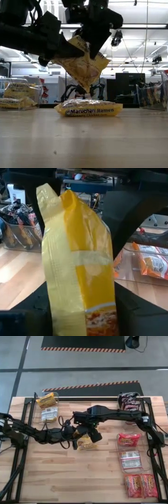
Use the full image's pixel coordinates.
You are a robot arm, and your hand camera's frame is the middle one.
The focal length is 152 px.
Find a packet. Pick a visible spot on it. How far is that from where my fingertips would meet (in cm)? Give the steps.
Where the fingertips would meet: pixel (78, 279), depth ≈ 11.0 cm
Packet: pixel (77, 262), depth ≈ 6.5 cm
Forward = object depth - fingertip depth = 6.5 - 11.0 = -4.5 cm
Right of the fingertips ≈ -0.5 cm
Down from the fingertips ≈ -1.5 cm
Straight-line distance = sqrt(forward^2 + right^2 + down^2) = sqrt((-4.5)^2 + (-0.5)^2 + (-1.5)^2) = 4.8 cm
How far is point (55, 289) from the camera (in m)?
0.066
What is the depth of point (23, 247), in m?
0.449
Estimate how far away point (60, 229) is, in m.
0.069
